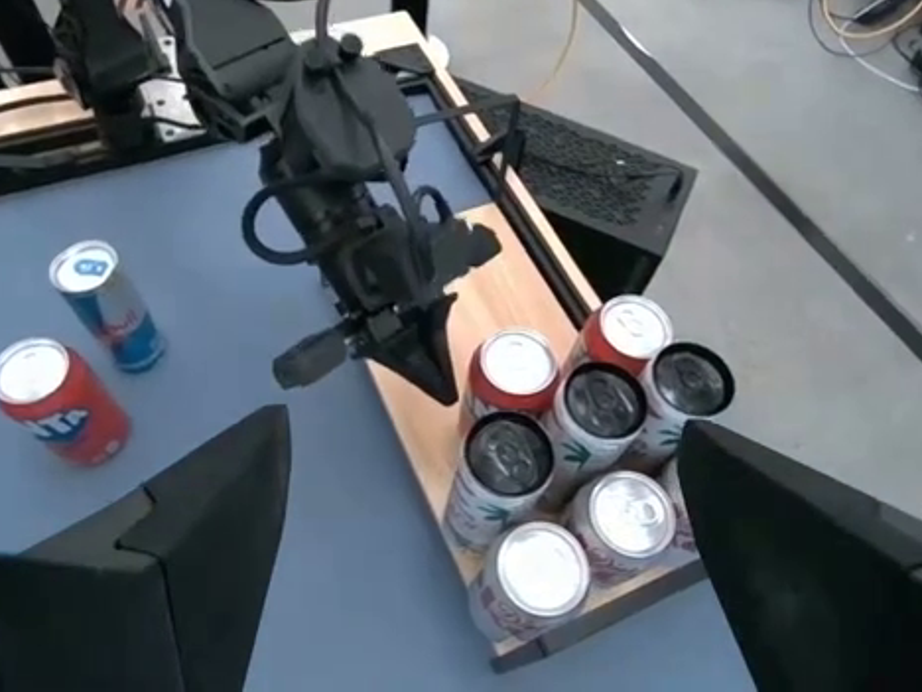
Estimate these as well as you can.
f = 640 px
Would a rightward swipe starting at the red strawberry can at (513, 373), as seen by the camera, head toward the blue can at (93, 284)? no
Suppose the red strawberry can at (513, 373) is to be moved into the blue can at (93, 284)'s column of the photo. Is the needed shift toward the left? yes
